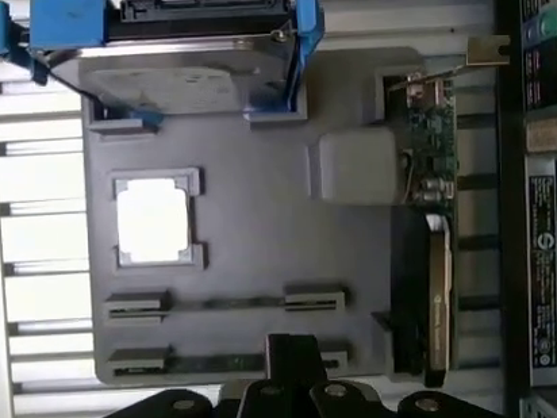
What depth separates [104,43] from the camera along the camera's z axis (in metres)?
0.18

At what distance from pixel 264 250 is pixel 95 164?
0.397 ft

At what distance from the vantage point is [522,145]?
1.084ft

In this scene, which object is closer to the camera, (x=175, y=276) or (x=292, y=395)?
(x=292, y=395)

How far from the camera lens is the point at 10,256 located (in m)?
0.34

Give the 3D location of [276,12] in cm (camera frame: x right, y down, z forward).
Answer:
(-0.1, -7.0, 18.6)

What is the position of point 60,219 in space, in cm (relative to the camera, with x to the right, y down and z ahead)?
(-14.3, 0.7, 34.2)

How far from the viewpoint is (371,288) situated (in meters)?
0.34

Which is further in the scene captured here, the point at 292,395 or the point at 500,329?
the point at 500,329

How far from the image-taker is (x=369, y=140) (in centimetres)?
19.9

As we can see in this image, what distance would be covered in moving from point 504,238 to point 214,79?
0.694ft

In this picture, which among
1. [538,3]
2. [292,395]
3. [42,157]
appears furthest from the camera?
[42,157]

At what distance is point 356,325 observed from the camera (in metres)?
0.34

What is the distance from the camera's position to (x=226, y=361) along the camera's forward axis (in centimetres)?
34.0

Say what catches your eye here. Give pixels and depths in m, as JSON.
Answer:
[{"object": "square silver processor chip", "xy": [153, 223], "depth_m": 0.323}, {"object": "grey plastic fixture tray", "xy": [252, 169], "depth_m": 0.336}, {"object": "green expansion card", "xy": [431, 164], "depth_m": 0.273}]

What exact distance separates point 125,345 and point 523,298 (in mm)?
253

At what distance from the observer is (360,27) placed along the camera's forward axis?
34.3 cm

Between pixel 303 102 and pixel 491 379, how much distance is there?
0.22m
